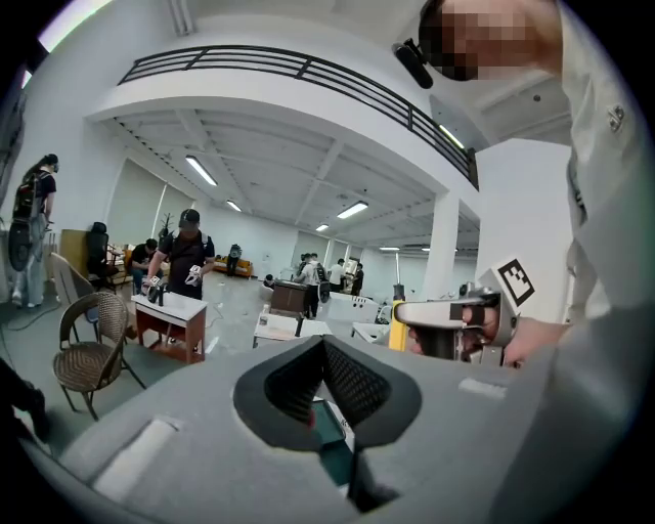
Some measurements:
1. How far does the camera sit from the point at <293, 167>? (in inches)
around 95.0 in
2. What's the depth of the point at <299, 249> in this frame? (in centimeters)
around 503.6 cm
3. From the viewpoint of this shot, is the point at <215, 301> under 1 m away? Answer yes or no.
no
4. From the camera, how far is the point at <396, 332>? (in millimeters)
around 168 mm
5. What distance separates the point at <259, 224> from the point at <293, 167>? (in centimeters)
around 304.2 cm
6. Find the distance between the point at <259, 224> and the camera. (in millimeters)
around 4938 mm
